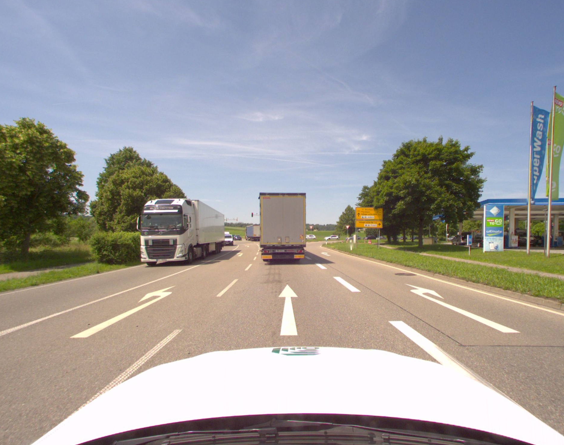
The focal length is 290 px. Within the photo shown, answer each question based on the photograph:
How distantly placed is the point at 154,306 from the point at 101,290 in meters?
3.66

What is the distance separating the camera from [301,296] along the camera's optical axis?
24.4 feet

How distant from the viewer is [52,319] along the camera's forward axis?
5.61 meters

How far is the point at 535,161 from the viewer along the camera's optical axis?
18366 mm

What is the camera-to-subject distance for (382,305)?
6.18 metres

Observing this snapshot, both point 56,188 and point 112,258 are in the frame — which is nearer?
point 112,258

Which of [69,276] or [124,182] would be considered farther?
[124,182]

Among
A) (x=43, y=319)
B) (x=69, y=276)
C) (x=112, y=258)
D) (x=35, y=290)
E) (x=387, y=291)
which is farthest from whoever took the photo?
(x=112, y=258)

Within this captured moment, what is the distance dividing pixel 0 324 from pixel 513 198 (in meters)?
39.1

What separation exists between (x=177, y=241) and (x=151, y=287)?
7.83 m

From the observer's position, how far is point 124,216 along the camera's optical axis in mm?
33200

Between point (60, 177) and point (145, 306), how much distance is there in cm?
2029

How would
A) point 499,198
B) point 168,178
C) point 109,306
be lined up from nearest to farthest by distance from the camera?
point 109,306 → point 499,198 → point 168,178

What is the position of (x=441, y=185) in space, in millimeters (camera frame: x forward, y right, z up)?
(26996, 14919, 3409)

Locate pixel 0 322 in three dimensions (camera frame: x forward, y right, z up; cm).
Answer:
(565, -537, -189)

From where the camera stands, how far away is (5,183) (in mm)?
16333

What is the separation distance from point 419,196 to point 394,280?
787 inches

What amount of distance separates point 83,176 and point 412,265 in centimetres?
2320

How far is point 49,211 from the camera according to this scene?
1979 centimetres

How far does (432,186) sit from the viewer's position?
2623 centimetres

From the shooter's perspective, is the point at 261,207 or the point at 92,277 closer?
the point at 92,277

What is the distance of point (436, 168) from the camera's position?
1045 inches

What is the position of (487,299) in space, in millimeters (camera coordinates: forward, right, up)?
(6668, 4882, -1809)
